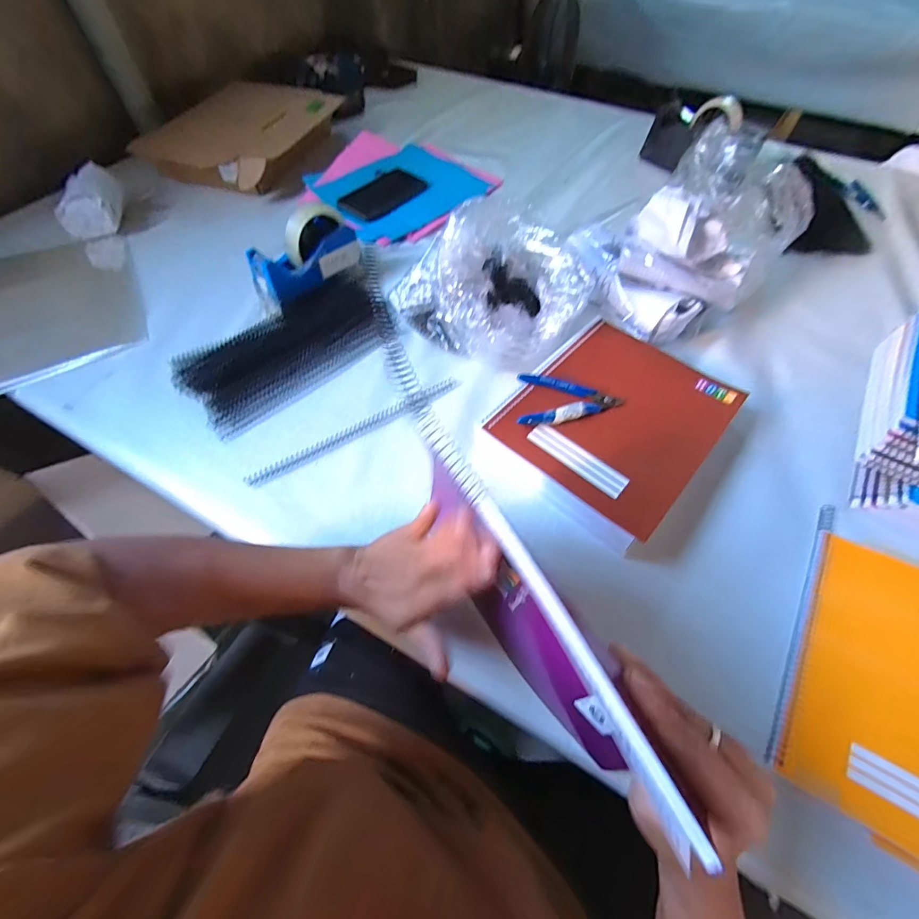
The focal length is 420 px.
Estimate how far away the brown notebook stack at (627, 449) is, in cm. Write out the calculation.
Edges: (509, 397), (680, 496)
Actual size parallel to the image plane: about 23.1 cm
Size in the image = sqrt((680 - 509)^2 + (496 - 397)^2) = 198 px
Distance = focal length * actual size / size in the image = 420 * 23.1 / 198 = 49.0 cm
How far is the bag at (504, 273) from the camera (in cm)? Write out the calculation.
Edges: (434, 237), (561, 335)
Actual size parallel to the image plane: about 20.6 cm
Size in the image = sqrt((561 - 434)^2 + (335 - 237)^2) = 160 px
Distance = focal length * actual size / size in the image = 420 * 20.6 / 160 = 54.1 cm
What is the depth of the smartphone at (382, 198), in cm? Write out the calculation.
Edges: (349, 215), (415, 175)
Actual size parallel to the image plane: about 14.3 cm
Size in the image = sqrt((415 - 349)^2 + (215 - 175)^2) = 77 px
Distance = focal length * actual size / size in the image = 420 * 14.3 / 77 = 78.0 cm
